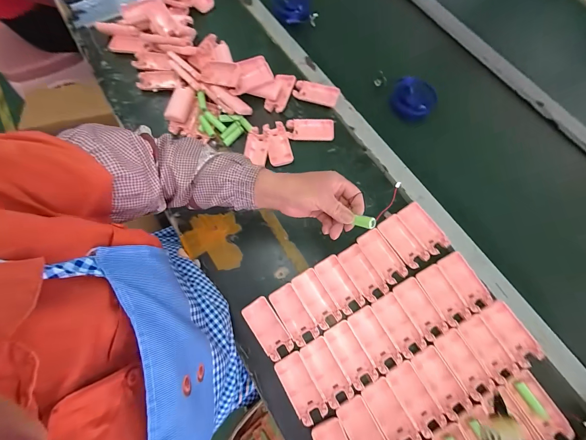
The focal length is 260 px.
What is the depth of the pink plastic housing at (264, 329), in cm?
42.2
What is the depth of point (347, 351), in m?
0.400
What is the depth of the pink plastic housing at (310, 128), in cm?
53.2
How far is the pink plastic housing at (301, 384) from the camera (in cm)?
39.6
